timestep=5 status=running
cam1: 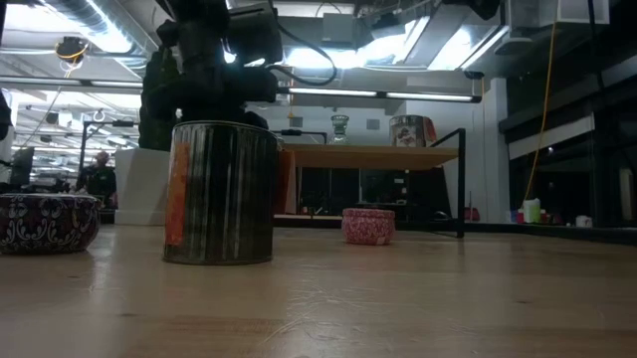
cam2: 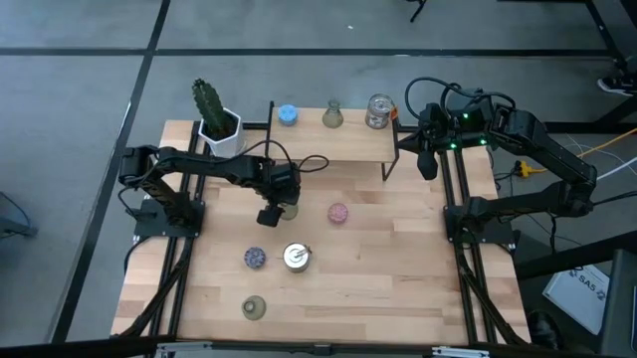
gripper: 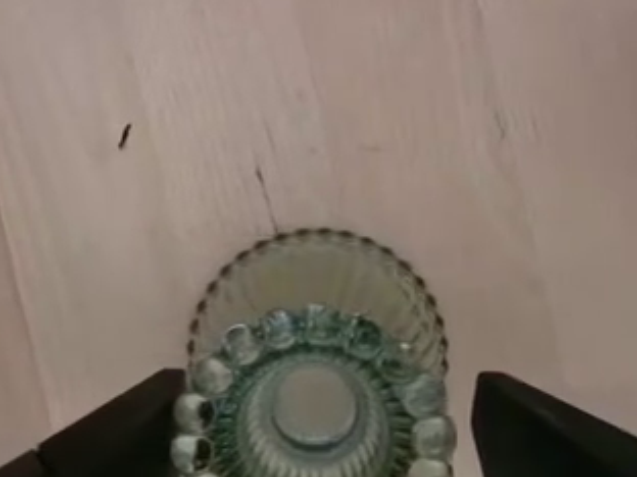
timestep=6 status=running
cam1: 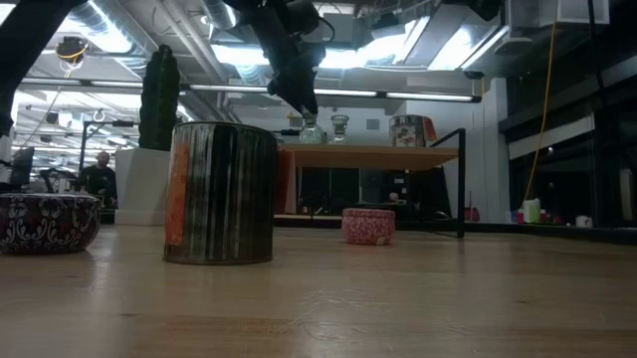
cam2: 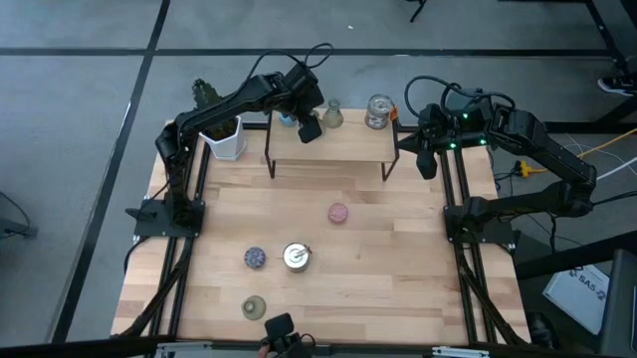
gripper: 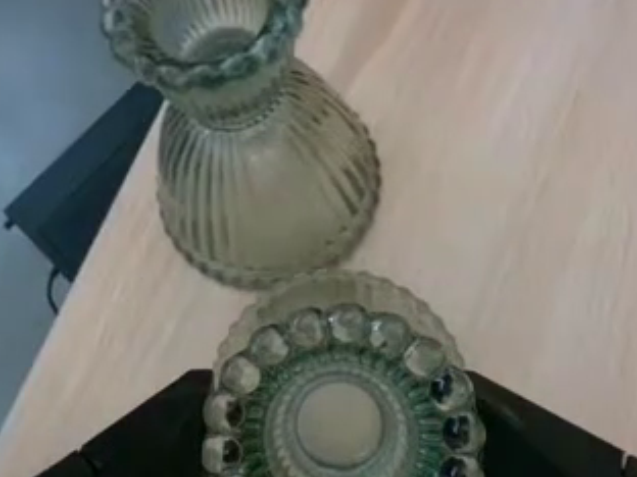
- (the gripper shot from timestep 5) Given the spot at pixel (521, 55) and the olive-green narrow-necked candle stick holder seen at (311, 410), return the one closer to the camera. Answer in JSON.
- {"answer": "olive-green narrow-necked candle stick holder seen at (311, 410)"}
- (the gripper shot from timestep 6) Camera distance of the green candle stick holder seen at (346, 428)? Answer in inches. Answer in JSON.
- {"answer_in": 4}
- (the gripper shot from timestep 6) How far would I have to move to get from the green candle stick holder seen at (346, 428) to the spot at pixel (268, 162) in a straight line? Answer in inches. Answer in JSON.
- {"answer_in": 3}
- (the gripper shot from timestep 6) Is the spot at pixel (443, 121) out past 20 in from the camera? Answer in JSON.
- {"answer": false}
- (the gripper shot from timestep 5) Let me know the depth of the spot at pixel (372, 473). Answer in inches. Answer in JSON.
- {"answer_in": 4}
